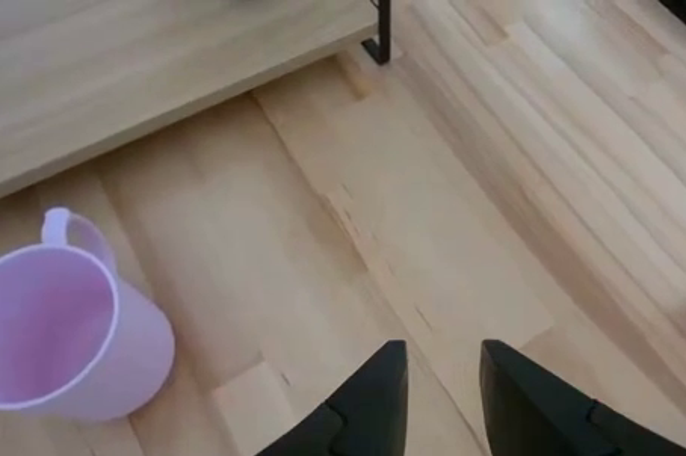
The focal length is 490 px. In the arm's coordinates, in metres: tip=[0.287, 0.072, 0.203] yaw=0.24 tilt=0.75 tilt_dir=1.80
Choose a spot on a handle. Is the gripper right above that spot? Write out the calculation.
Handle: pixel (64, 224)
Going straight down, the gripper lands at: (416, 437)
Offset right in the image ≈ -0.204 m
Offset up in the image ≈ 0.110 m
Image right, in the arm's axes = (cos(yaw), sin(yaw)) = (cos(0.24), sin(0.24)) = (0.971, 0.238)
Image up, in the arm's axes = (-sin(yaw), cos(yaw)) = (-0.238, 0.971)
Move = offset right * image right + offset up * image up = -0.204 * (0.971, 0.238) + 0.110 * (-0.238, 0.971) = (-0.224, 0.058) m
Goal = tip + move = (0.287, 0.072) + (-0.224, 0.058) = (0.063, 0.130) m
Distance to move = sqrt((-0.224)^2 + 0.058^2) = 0.231 m
Lined up (within 0.02 m)? 0.231 >= 0.02, so no
